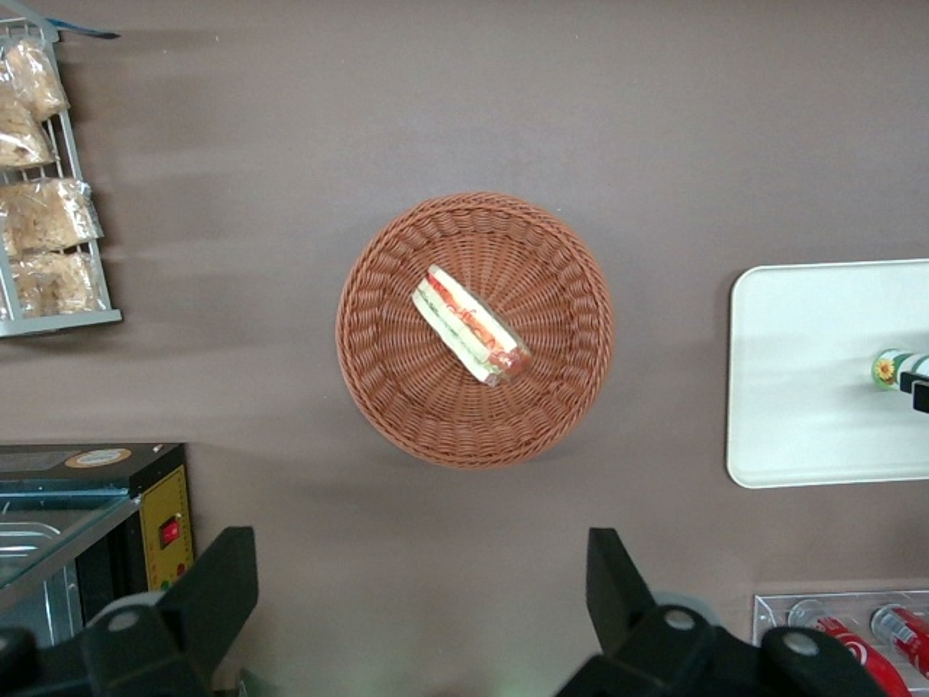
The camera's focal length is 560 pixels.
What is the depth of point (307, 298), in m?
0.617
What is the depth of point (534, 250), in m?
0.590
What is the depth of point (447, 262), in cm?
59.7
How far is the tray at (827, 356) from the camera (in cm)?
64.9
